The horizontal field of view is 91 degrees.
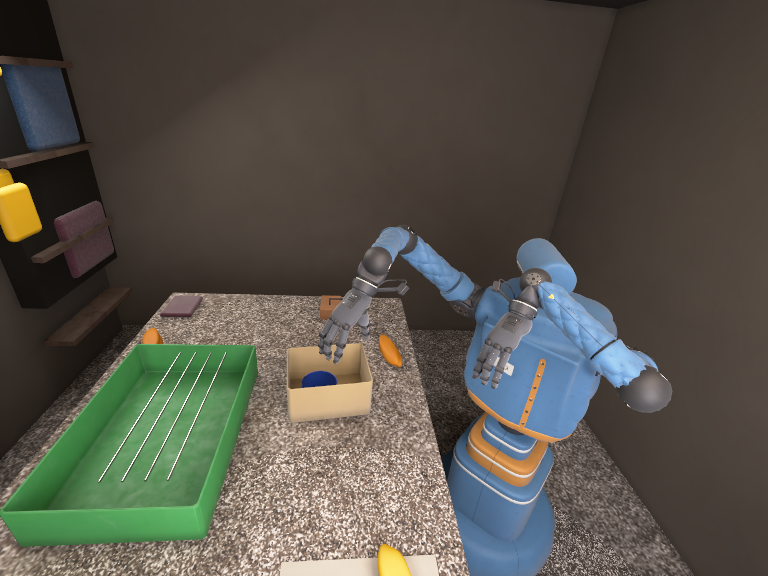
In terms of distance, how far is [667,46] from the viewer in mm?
1821

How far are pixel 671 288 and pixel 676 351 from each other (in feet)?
0.952

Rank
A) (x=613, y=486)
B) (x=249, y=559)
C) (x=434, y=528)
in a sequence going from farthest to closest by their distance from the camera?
(x=613, y=486)
(x=434, y=528)
(x=249, y=559)

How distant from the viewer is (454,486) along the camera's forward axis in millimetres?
1554

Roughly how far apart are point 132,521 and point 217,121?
6.968 ft

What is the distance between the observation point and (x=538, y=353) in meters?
1.118

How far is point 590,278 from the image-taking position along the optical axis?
7.668 feet

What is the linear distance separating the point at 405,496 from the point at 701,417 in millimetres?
1390

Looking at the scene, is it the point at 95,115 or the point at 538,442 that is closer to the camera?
the point at 538,442

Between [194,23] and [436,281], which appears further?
[194,23]

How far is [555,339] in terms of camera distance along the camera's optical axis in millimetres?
1095

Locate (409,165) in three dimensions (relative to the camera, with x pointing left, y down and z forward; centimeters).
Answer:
(-16.8, -80.7, 248.4)

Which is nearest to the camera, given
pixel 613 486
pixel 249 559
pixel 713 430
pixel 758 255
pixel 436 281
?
pixel 249 559

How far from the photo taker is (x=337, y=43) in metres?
2.134

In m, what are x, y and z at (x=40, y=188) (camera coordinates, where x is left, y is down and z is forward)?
(1.706, -0.494, 1.873)

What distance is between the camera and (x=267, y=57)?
84.16 inches

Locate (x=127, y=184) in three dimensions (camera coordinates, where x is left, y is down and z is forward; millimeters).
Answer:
(1628, -657, 2393)

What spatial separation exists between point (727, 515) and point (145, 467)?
210.1 cm

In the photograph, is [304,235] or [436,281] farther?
[304,235]

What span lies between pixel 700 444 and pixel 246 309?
2110 mm

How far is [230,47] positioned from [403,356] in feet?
6.382

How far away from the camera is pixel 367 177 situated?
98.32 inches

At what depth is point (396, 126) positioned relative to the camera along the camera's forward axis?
7.759 feet
